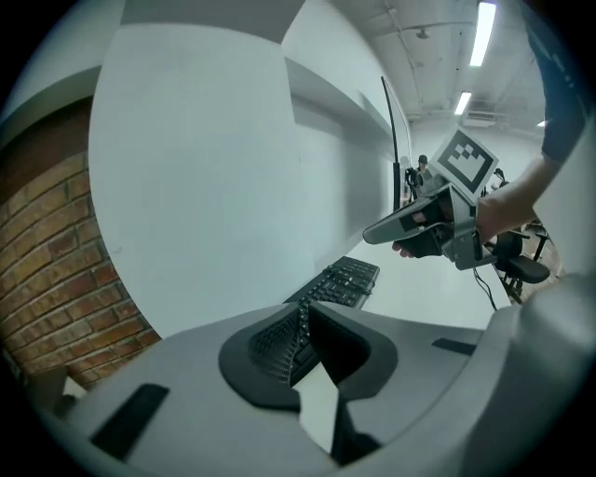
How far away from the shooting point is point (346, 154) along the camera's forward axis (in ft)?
2.646

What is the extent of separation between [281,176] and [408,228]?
10.41 inches

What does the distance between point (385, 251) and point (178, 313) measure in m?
0.690

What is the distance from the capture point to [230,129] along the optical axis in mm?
208

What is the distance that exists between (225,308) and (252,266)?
112mm

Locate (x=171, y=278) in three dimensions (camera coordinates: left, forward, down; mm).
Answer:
(220, 190, 72)

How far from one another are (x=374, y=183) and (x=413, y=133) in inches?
105.58

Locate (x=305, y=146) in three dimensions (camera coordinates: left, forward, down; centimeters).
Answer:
(-3.5, 57.7, -41.3)

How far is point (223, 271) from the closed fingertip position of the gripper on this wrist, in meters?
0.212

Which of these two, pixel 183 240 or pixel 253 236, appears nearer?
pixel 183 240

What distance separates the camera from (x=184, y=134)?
161 mm

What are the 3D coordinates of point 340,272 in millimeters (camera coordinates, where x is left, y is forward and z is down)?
(-131, 420, 111)

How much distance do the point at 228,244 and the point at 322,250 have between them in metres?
0.604

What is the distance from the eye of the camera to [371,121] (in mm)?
731

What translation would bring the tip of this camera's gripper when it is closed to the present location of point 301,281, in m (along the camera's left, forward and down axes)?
(-0.001, 0.299, 0.081)

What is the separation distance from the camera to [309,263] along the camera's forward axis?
420 millimetres

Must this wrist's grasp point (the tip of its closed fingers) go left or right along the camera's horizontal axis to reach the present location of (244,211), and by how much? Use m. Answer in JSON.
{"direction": "left", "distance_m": 0.113}

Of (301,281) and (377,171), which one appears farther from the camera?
(377,171)

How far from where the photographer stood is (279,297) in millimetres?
361

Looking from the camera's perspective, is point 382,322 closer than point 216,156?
Yes

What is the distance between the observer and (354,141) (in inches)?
33.46

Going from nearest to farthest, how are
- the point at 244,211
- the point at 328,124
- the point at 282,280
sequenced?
the point at 244,211
the point at 282,280
the point at 328,124

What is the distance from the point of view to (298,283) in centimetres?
40.2

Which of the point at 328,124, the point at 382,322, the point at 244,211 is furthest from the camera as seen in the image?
the point at 328,124

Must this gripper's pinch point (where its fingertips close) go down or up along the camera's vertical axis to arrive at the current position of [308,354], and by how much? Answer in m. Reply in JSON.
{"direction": "down", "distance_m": 0.166}

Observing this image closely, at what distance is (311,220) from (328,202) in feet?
0.528

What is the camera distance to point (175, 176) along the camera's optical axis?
17.1cm
